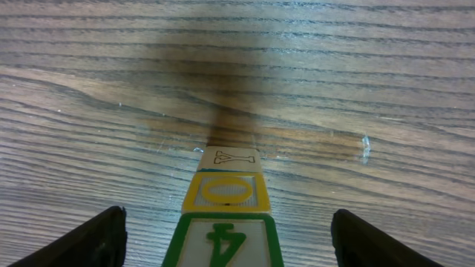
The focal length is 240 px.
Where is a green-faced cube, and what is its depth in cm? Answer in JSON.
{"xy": [220, 239], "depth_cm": 6.7}
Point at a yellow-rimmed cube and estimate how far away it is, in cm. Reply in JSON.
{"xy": [223, 192], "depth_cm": 9.1}
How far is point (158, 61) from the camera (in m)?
0.12
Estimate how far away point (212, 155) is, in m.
0.12
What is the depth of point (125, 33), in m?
0.12
